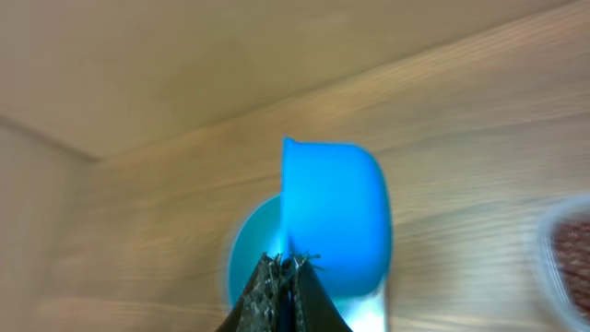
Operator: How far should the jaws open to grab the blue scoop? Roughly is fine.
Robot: 4 cm
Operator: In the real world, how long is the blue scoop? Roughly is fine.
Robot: 6 cm
